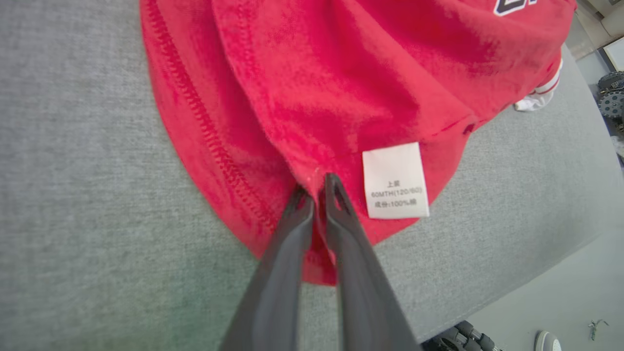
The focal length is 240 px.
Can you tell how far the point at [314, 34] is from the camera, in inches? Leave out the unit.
4.5
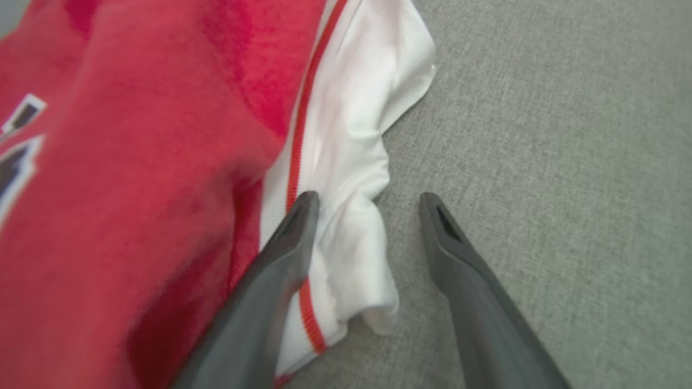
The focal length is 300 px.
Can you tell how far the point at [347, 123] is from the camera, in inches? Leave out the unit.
3.8
